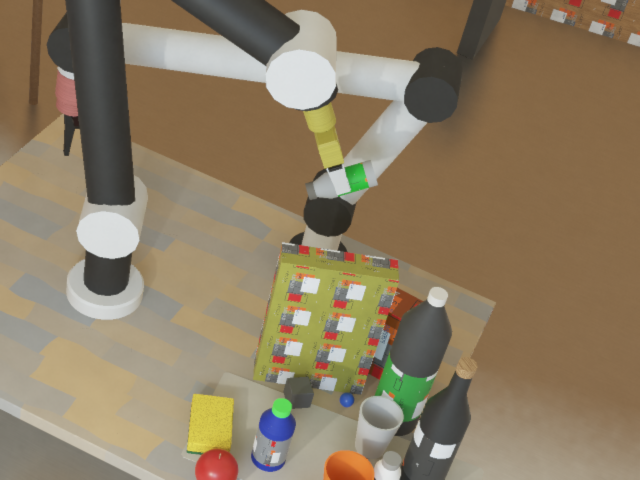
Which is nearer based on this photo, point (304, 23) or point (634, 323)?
point (304, 23)

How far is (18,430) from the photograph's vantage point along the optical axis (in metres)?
2.697

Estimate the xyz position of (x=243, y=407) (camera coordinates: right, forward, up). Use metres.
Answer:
(-0.133, 2.033, -0.291)

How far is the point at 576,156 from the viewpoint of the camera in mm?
3997

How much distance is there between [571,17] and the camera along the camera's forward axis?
183.78 inches

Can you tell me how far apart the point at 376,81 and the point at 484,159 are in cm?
190.8

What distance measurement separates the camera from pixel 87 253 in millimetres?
2080

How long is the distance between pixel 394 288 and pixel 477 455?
1115mm

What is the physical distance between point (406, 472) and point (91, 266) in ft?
2.173

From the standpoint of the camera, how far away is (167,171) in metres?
2.474

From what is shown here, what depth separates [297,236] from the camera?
2.347 meters

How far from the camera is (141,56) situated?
2.071 metres

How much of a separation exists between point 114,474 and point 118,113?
1089 mm

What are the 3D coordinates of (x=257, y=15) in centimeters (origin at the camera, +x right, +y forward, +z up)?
(-9.3, 173.2, 33.3)

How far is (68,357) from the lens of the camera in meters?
2.041

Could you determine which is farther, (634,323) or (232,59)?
(634,323)
